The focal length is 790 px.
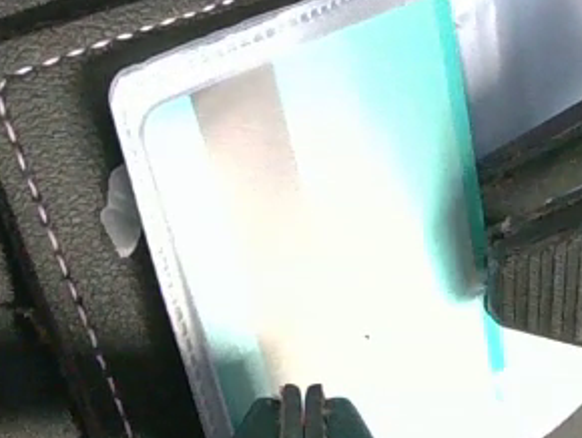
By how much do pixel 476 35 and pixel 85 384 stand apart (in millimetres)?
80

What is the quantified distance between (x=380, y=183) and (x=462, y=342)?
0.035m

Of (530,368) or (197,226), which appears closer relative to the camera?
(197,226)

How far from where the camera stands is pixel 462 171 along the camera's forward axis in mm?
122

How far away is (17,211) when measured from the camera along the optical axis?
81mm

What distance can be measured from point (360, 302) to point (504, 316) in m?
0.026

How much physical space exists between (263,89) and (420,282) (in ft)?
0.137

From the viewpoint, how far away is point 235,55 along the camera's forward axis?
91mm

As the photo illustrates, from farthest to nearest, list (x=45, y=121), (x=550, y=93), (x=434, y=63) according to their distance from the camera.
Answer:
(x=550, y=93) → (x=434, y=63) → (x=45, y=121)

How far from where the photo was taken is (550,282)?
115mm

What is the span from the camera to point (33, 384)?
0.086 meters

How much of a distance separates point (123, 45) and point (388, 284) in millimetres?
51

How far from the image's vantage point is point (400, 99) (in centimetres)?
11.0

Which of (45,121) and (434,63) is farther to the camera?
(434,63)

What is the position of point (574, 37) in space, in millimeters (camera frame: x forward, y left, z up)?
(144, -53, 34)

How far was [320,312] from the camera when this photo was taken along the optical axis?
105 millimetres

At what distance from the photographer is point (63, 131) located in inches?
3.28

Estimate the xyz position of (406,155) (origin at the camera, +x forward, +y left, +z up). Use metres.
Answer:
(0.112, -0.017, 0.009)

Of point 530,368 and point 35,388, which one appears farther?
point 530,368

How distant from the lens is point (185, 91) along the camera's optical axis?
0.283 ft

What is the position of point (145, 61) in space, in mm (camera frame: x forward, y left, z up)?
(86, 16, 17)

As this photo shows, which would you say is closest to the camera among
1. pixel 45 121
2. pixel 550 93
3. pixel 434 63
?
pixel 45 121
